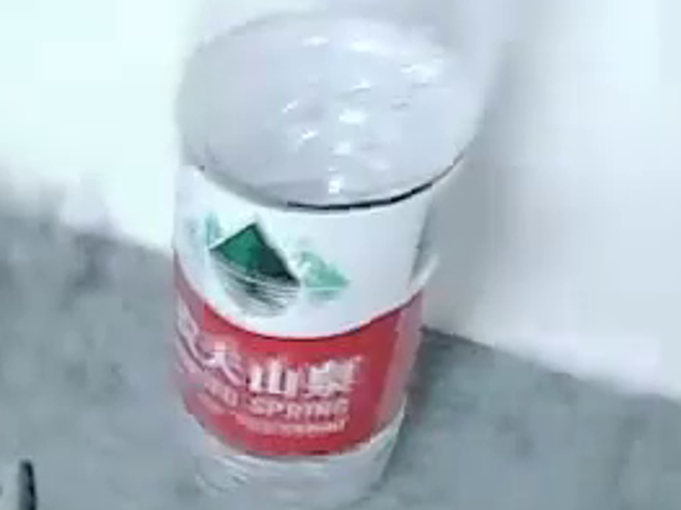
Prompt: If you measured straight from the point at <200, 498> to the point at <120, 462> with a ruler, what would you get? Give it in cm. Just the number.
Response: 2

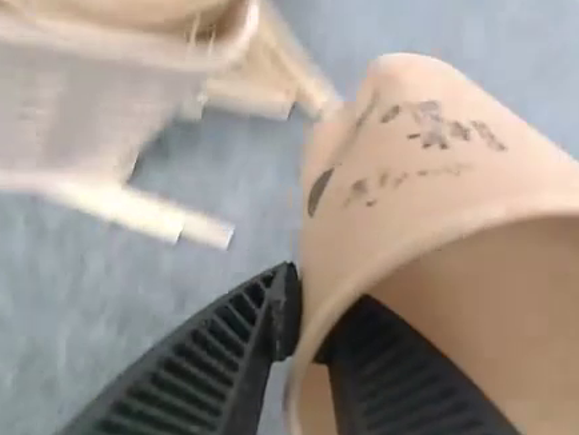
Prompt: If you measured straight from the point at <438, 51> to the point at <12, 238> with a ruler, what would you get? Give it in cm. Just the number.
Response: 31

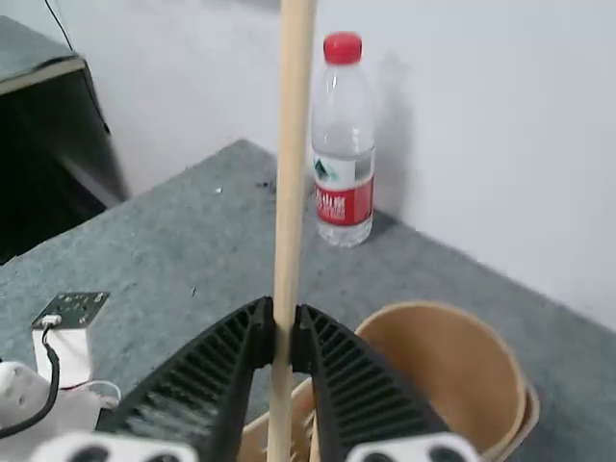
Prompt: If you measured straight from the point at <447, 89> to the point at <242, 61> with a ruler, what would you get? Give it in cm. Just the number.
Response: 28

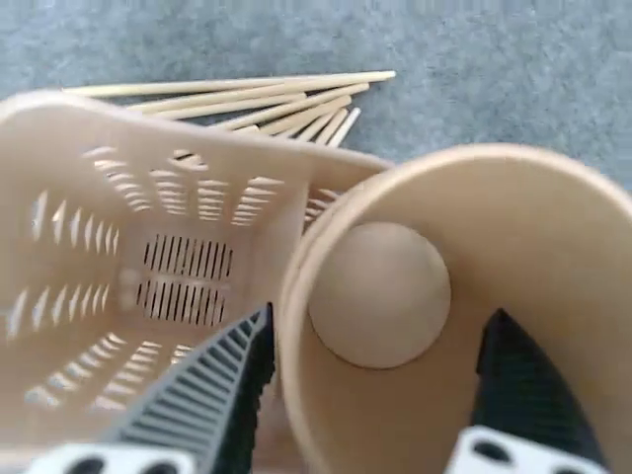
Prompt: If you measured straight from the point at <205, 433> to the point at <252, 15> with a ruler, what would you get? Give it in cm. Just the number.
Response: 19

